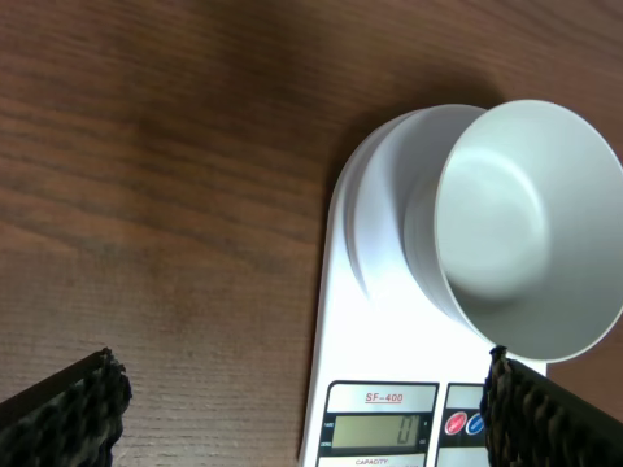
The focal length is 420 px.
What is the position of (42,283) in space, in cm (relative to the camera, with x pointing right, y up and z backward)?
(-12.8, -2.4, -19.8)

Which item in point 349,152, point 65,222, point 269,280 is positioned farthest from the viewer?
point 349,152

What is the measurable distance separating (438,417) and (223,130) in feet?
0.66

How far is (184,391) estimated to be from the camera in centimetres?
21.5

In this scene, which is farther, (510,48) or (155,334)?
(510,48)

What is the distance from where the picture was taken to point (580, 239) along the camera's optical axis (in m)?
0.23

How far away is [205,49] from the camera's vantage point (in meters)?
0.23

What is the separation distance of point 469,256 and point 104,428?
19.3cm

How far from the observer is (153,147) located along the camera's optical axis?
21.8 centimetres

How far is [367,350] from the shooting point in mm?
225

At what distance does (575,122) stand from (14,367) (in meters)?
0.29

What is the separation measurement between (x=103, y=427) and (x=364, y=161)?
0.17m

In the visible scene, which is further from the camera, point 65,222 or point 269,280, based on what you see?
point 269,280

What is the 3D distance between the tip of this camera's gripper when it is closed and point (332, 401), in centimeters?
13.6

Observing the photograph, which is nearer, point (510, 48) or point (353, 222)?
point (353, 222)

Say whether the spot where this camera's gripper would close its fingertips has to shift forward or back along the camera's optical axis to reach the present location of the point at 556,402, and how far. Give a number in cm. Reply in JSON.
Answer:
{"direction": "back", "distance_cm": 2.2}

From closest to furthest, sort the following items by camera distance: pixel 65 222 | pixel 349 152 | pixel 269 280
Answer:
pixel 65 222
pixel 269 280
pixel 349 152

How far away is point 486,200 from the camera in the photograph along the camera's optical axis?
234mm

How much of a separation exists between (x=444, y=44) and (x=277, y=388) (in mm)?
243

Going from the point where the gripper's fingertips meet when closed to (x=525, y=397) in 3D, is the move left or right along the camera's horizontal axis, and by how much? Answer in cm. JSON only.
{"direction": "right", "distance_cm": 4.4}

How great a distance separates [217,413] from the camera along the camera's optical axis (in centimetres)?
22.0

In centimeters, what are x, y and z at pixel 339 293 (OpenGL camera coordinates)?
(1.4, -3.2, -22.2)

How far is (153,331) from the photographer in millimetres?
212

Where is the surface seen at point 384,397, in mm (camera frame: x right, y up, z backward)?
(40, -89, -229)

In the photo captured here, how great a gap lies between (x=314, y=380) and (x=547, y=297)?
0.439 ft

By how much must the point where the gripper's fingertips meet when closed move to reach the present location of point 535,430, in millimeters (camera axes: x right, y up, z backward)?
(44, -3, 16)

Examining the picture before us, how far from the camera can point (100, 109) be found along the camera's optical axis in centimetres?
21.1
